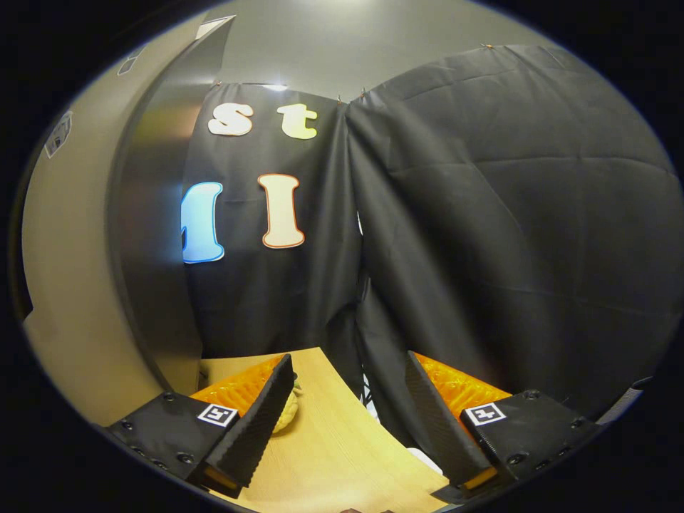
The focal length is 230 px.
Q: How much depth separates the surface at (440, 224) from the surface at (395, 306)?
A: Around 0.121 m
Q: The surface at (536, 288) vs the surface at (428, 190), which is nearer the lens?
A: The surface at (536, 288)
Q: Depth reading at the surface at (321, 306)?
A: Around 0.875 m
